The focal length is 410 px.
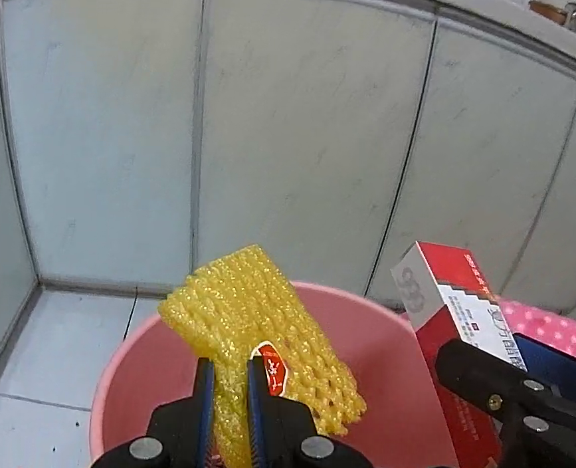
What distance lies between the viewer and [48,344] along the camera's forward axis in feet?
2.406

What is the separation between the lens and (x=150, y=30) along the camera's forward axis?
0.589 m

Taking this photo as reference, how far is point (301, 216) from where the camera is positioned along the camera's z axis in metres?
0.812

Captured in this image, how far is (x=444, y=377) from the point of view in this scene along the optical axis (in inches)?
5.42

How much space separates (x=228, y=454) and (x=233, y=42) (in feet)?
2.105

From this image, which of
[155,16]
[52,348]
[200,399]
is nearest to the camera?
[200,399]

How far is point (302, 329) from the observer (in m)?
0.144

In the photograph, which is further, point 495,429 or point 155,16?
point 155,16

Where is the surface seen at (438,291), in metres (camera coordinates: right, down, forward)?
(0.061, 0.022, 0.157)

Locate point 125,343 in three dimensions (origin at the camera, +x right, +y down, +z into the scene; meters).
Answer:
(-0.095, 0.064, 0.220)

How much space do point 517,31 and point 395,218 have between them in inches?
18.51

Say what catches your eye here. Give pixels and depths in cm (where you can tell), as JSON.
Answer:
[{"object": "ointment box", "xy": [454, 309], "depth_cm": 15.1}, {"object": "yellow foam fruit net", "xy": [262, 329]}, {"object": "pink bucket", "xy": [374, 342], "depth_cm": 28.3}]

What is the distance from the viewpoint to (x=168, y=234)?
0.807 meters

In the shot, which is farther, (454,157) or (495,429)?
(454,157)

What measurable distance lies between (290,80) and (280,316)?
0.597 meters

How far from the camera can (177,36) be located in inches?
23.65

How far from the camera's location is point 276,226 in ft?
2.690

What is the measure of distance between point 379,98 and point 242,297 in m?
0.642
